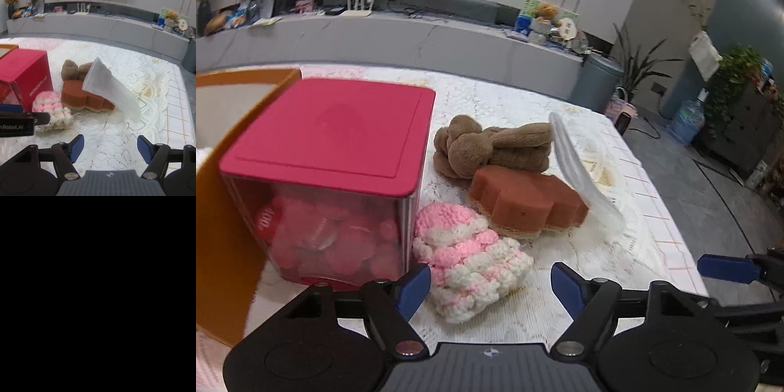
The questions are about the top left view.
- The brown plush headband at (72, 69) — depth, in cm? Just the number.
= 30.9
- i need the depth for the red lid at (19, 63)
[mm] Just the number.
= 231
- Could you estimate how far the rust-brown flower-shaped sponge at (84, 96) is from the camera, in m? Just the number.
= 0.263
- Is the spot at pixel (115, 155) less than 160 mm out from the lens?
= no
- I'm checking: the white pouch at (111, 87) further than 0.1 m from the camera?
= yes
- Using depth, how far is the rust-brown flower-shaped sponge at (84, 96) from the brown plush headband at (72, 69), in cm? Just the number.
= 8.7
